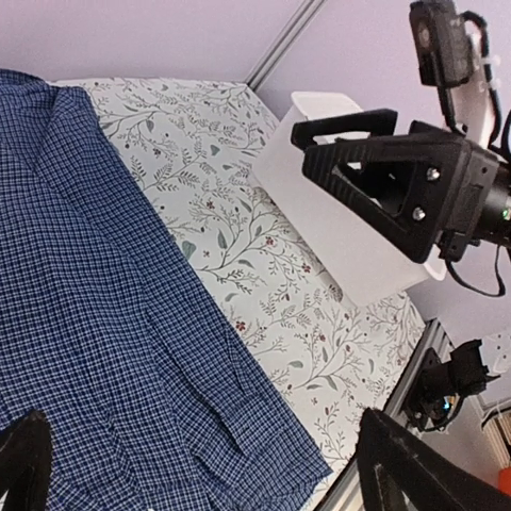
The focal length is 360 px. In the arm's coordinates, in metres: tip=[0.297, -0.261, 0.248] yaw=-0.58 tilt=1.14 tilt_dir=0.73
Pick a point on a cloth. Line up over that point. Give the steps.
Cloth: pixel (75, 314)
Where the gripper would land: (69, 454)
Gap right in the image ~ -0.016 m
Gap up in the image ~ 0.122 m
Image right, in the arm's axes = (cos(yaw), sin(yaw)) = (cos(-0.58), sin(-0.58)) = (0.836, -0.548)
Image up, in the arm's axes = (-sin(yaw), cos(yaw)) = (0.548, 0.836)
Move = gap right * image right + gap up * image up = -0.016 * (0.836, -0.548) + 0.122 * (0.548, 0.836) = (0.053, 0.111) m
Goal = tip + move = (0.297, -0.261) + (0.053, 0.111) = (0.350, -0.150) m
Distance to move = sqrt(0.053**2 + 0.111**2) = 0.123 m
Lined up before the move (within 0.02 m)? 0.123 >= 0.02, so no
